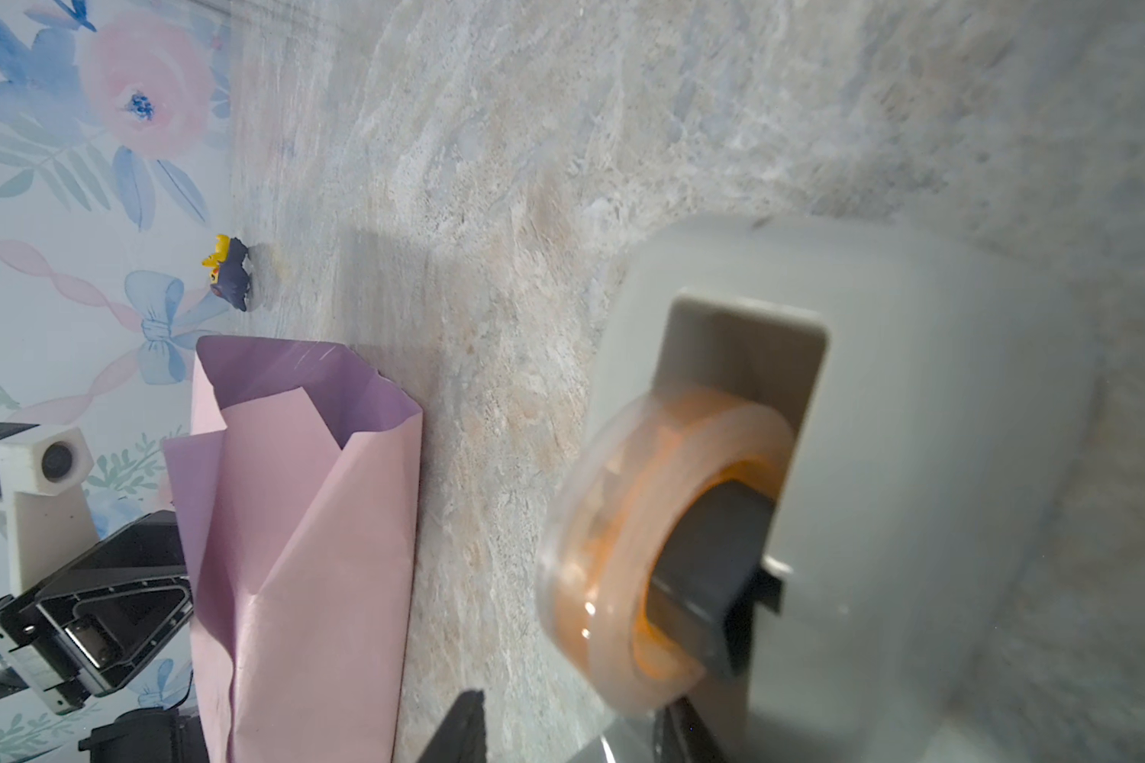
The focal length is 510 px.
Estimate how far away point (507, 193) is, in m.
0.188
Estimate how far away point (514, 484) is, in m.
0.191
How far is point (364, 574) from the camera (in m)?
0.234
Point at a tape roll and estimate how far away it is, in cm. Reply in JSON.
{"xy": [692, 439], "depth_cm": 6.7}
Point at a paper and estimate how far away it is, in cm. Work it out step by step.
Position in the image: (269, 659)
Opposite edges: (195, 608), (407, 622)
Size in pixels = sqrt((407 - 195)^2 + (622 - 608)^2) = 212 px
Actual size: about 9.2 cm
Distance = focal length * actual size / size in pixels = 510 * 9.2 / 212 = 22.1 cm
